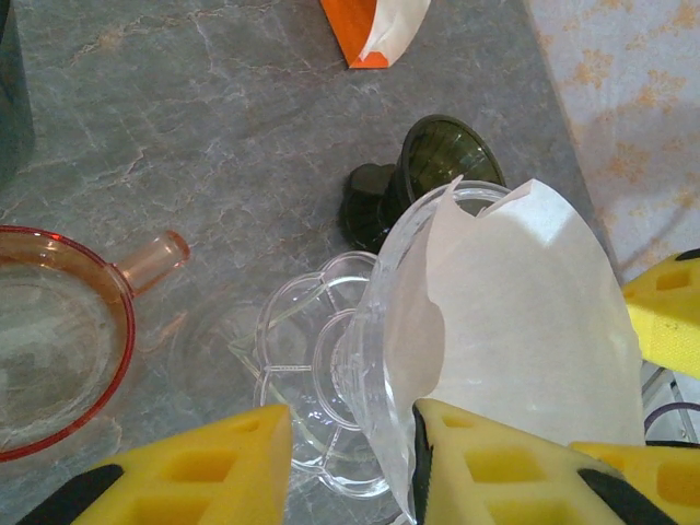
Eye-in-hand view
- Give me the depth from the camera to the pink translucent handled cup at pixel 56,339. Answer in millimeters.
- The depth of the pink translucent handled cup at pixel 56,339 is 214 millimeters.
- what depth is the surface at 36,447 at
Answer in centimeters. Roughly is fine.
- The surface at 36,447 appears at a camera distance of 20 centimeters.
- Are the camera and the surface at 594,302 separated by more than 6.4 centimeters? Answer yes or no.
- Yes.
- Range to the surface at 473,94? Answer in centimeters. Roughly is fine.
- From the viewpoint of this photo, the surface at 473,94 is 48 centimeters away.
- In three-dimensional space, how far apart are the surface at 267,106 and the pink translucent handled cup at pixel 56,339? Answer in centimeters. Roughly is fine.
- A straight line from the surface at 267,106 to the pink translucent handled cup at pixel 56,339 would be 21 centimeters long.
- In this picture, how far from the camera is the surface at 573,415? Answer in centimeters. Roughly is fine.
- The distance from the camera to the surface at 573,415 is 14 centimeters.
